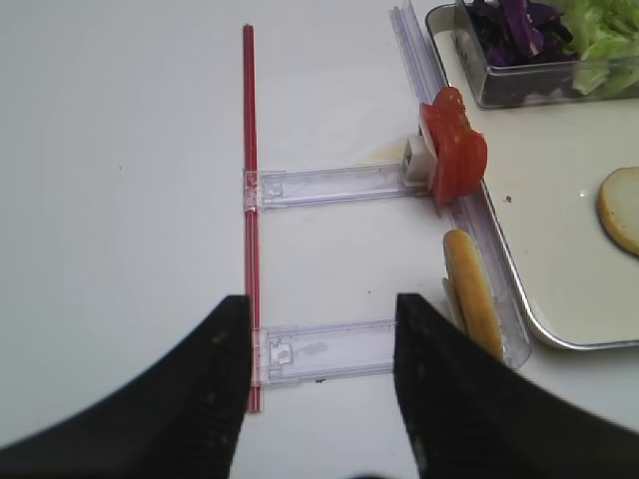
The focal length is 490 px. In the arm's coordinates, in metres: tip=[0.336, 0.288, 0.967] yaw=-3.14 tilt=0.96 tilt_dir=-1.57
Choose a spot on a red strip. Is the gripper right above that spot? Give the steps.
Red strip: pixel (252, 230)
Spot straight below the gripper: (320, 458)
Gap right in the picture ≈ -0.054 m
Gap up in the picture ≈ 0.163 m
Picture right, in the arm's axes = (cos(yaw), sin(yaw)) = (cos(-3.14), sin(-3.14)) = (-1.000, -0.002)
Picture up, in the arm's axes = (-sin(yaw), cos(yaw)) = (0.002, -1.000)
Move = gap right × picture right + gap up × picture up = -0.054 × (-1.000, -0.002) + 0.163 × (0.002, -1.000) = (0.054, -0.163) m
Goal = tip + move = (0.336, 0.288) + (0.054, -0.163) = (0.390, 0.125) m
Length of the move = √(0.054² + (-0.163)²) = 0.172 m
Lined up (within 0.02 m)? 0.172 ≥ 0.02, so no
